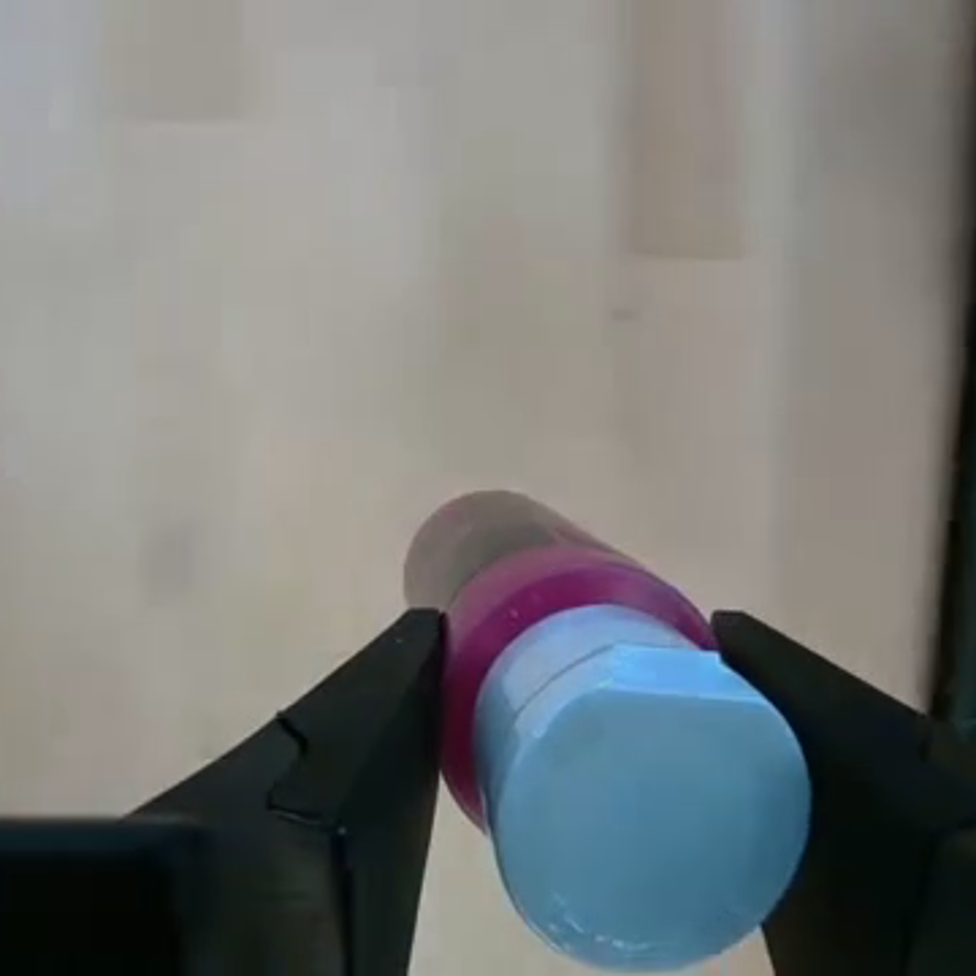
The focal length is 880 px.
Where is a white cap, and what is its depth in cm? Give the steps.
Pixel: (641, 771)
Edge pixels: (488, 820), (797, 748)
Apparent span = sqrt((797 - 488)**2 + (820 - 748)**2) = 317 px
Real span ~ 2.7 cm
Depth = focal length * real span / apparent span = 880 * 2.7 / 317 = 7.5 cm
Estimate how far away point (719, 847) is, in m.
0.073
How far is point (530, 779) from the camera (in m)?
0.072
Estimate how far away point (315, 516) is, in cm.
26.0
